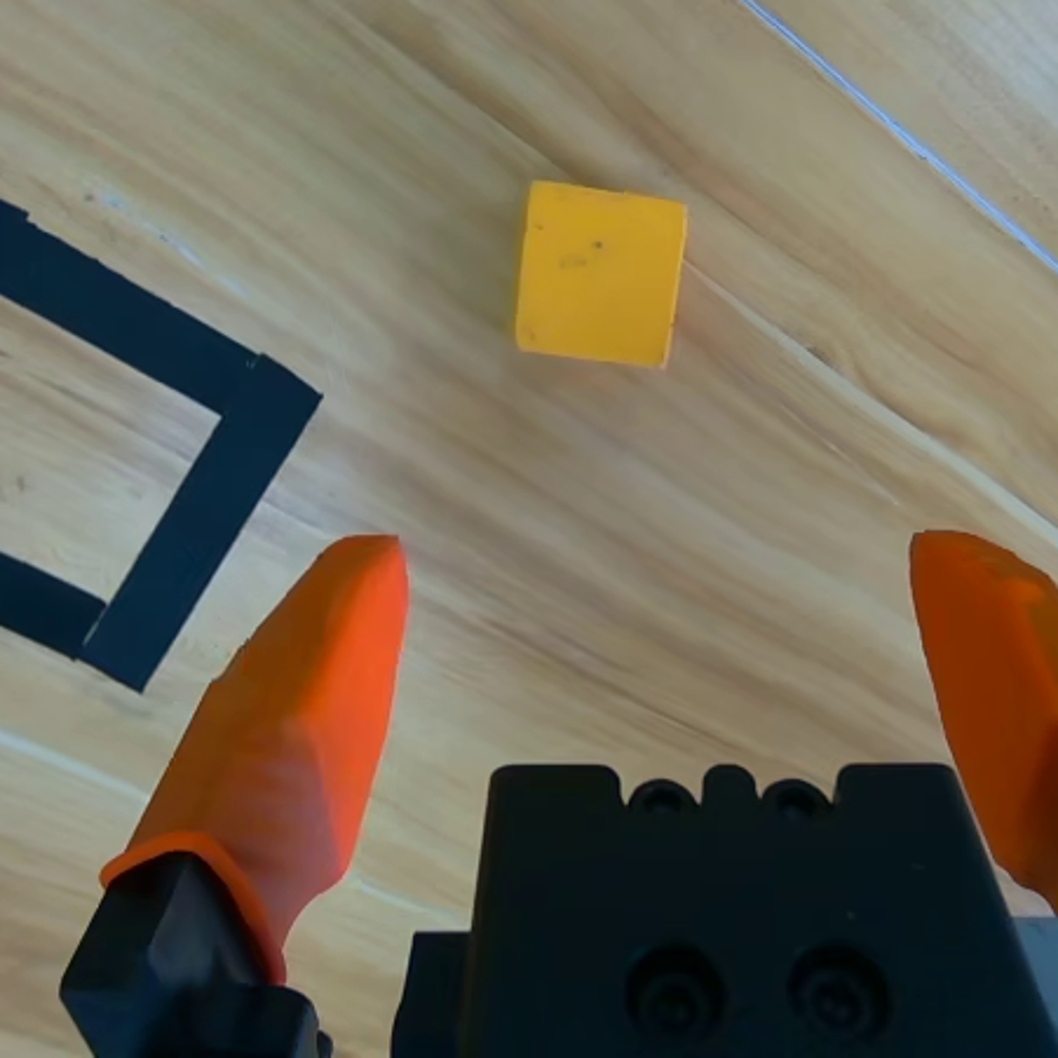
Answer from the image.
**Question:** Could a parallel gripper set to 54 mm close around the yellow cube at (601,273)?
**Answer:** Yes.

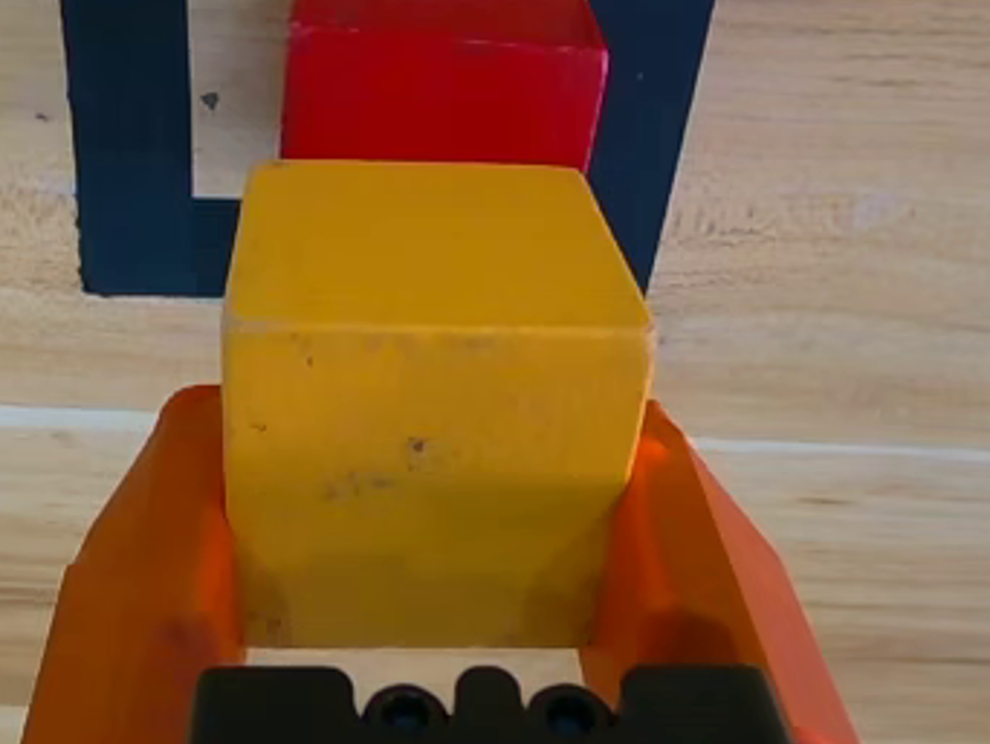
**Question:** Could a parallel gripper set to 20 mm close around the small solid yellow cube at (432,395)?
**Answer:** No.

